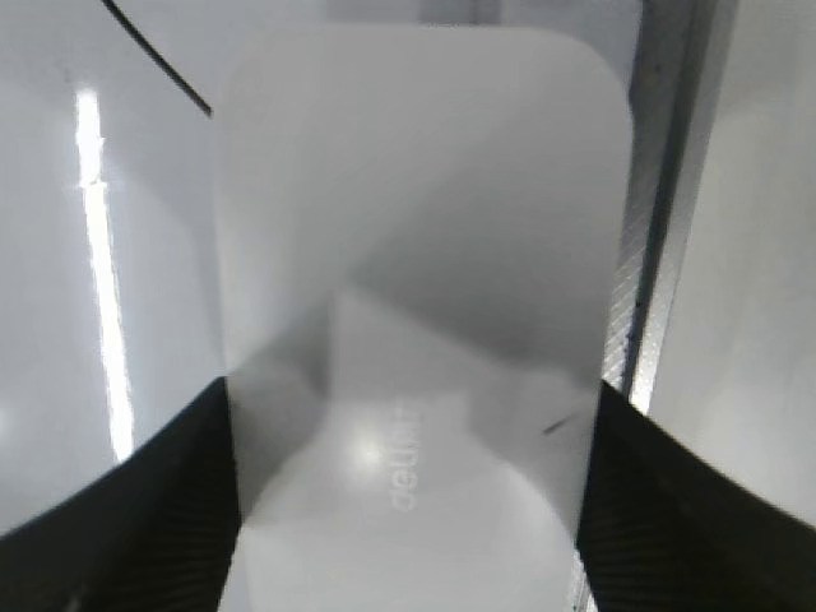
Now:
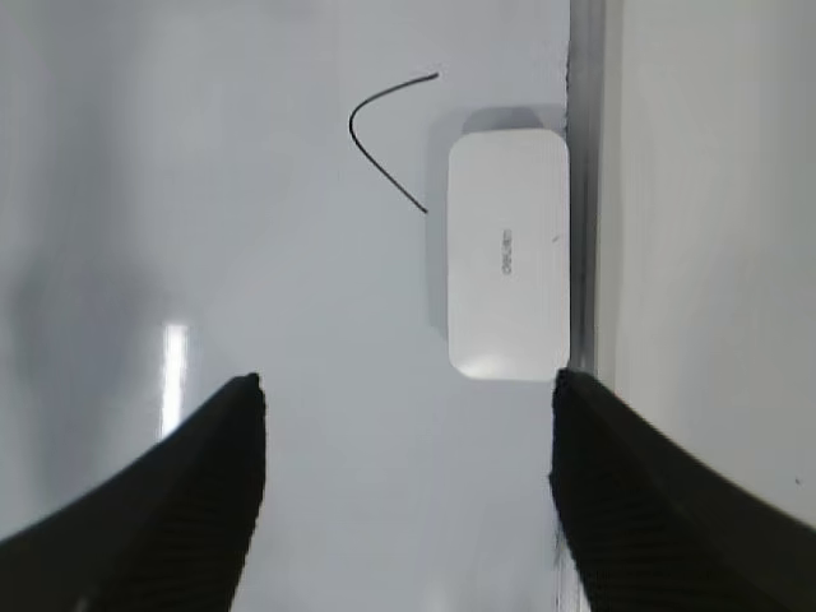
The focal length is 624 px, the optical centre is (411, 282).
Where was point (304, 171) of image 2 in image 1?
out of view
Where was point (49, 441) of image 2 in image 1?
out of view
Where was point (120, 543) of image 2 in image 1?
on the gripper
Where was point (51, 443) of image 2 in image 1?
out of view
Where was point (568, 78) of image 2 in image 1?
out of view
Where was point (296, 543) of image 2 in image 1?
out of view
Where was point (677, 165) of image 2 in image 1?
out of view
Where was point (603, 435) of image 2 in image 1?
on the gripper
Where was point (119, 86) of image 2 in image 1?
out of view
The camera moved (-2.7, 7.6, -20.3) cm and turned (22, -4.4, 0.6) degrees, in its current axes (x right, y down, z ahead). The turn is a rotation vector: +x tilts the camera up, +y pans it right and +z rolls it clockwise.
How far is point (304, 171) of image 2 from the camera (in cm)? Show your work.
Same point in image 1: out of view, so can't triangulate
Estimated depth ≈ 37.1 cm
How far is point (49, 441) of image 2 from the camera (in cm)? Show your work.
Same point in image 1: out of view, so can't triangulate
Estimated depth ≈ 40.1 cm
